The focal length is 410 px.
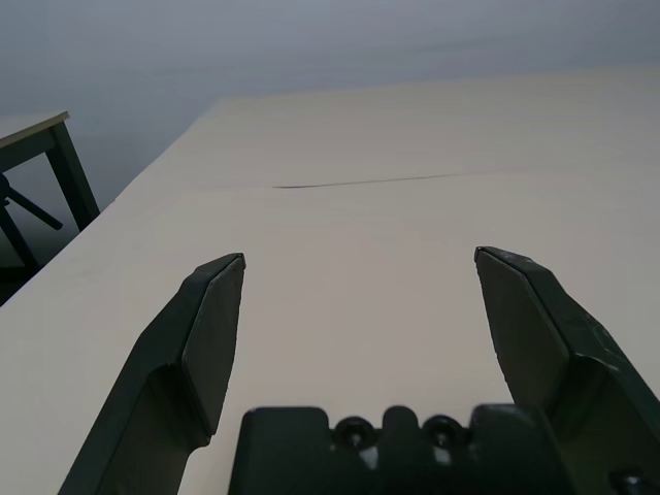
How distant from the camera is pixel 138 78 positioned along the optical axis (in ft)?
3.317

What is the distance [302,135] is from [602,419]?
0.609m

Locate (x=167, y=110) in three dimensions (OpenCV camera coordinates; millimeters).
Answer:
(-415, -349, 1048)

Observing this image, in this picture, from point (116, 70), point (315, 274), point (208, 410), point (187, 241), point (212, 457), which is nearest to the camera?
point (208, 410)

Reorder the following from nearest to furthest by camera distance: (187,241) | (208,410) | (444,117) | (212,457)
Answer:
1. (208,410)
2. (212,457)
3. (187,241)
4. (444,117)

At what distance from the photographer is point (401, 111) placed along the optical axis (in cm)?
71.3

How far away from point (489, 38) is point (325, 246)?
77.0 cm

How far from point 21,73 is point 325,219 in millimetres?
1085

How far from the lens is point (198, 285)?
9.6 cm

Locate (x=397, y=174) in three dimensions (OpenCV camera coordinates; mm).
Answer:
(79, -82, 467)

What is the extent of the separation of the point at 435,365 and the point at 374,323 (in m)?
0.048

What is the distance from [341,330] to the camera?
253 millimetres

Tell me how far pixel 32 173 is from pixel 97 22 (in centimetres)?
57.9

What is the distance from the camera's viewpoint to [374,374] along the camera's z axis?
22.1 centimetres

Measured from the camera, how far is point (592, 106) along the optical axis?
0.639 metres

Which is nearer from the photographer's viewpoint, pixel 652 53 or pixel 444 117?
pixel 444 117

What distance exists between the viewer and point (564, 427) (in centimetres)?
7.8

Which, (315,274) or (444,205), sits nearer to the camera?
(315,274)

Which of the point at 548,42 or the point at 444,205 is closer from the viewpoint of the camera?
the point at 444,205

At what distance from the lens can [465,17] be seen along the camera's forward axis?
33.52 inches

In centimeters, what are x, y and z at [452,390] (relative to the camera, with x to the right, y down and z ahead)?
(6.4, 7.4, 20.8)

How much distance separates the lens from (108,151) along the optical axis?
1139 mm

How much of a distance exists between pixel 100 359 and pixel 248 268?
11.9cm
